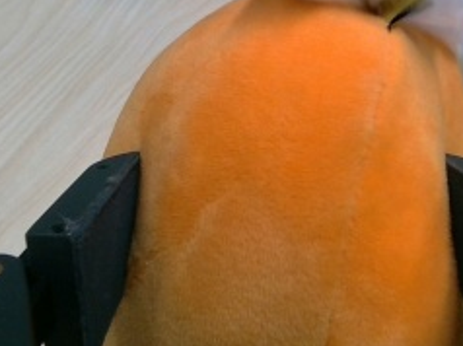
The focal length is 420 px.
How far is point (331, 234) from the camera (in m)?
0.069
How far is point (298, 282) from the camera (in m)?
0.068
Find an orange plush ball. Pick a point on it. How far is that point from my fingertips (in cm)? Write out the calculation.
Where the fingertips would meet: at (285, 176), depth: about 11.2 cm
Orange plush ball: at (294, 119), depth: about 7.4 cm
Ahead = object depth - fingertip depth = 7.4 - 11.2 = -3.8 cm
Right of the fingertips: about -0.2 cm
Down from the fingertips: about -1.2 cm
Total distance = sqrt(ahead^2 + right^2 + down^2) = sqrt((-3.8)^2 + (-0.2)^2 + (-1.2)^2) = 4.0 cm
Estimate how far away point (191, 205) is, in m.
0.075
